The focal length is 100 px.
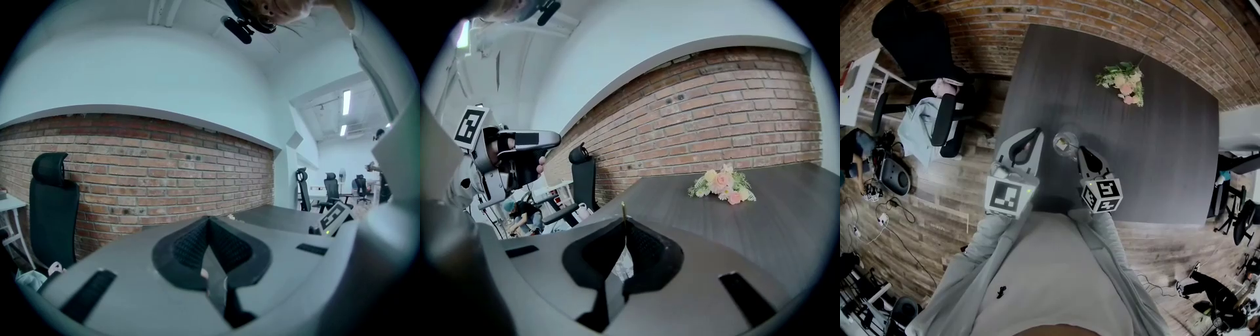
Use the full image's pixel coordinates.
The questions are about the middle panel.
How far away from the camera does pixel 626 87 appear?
587mm

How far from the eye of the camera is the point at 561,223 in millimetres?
618

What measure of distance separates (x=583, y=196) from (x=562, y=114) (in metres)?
0.946

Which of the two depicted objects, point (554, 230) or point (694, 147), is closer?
point (694, 147)

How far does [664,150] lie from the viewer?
58.1 cm

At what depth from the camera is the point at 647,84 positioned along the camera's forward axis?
20.03 inches

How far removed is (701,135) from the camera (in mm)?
443

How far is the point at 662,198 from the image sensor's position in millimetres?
369

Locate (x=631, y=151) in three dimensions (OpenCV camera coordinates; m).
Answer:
(0.017, -0.130, 0.718)

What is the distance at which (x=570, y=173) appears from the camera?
1.414m

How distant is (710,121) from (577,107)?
981mm

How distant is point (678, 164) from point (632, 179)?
14.15 inches

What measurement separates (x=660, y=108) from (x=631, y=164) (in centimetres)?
43.6

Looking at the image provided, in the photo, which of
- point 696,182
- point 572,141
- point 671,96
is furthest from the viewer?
point 572,141

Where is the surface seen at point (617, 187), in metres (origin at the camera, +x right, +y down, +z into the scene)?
(-0.107, 0.172, 0.907)

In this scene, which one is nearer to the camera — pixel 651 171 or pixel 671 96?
pixel 671 96

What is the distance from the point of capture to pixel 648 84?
0.504 meters
